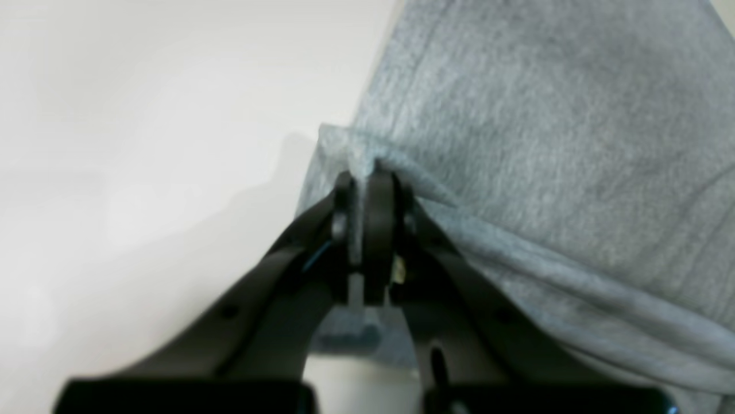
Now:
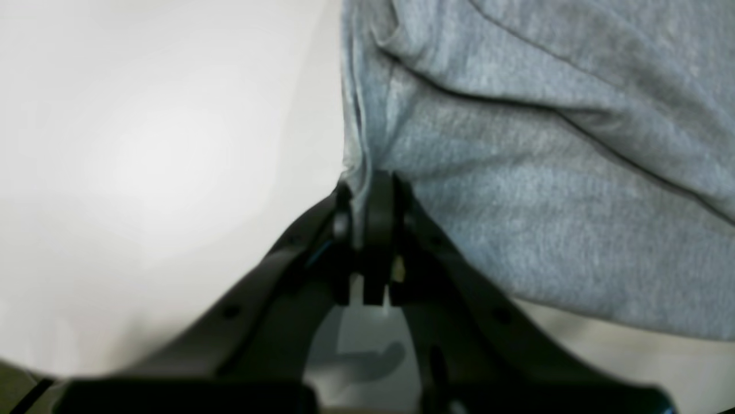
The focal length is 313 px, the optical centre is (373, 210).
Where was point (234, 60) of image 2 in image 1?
out of view
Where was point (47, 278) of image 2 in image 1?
out of view
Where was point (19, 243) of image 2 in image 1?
out of view
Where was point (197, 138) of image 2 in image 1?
out of view
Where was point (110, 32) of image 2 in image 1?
out of view
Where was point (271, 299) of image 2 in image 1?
on the gripper
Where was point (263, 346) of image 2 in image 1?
on the gripper
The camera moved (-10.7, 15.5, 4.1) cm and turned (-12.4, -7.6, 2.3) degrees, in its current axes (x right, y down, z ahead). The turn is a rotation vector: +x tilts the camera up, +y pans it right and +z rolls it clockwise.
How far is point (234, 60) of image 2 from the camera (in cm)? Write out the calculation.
In image 1: out of view, so can't triangulate
Depth: about 12.5 cm
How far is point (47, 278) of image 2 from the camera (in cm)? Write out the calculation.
In image 1: out of view, so can't triangulate
Depth: about 12.6 cm
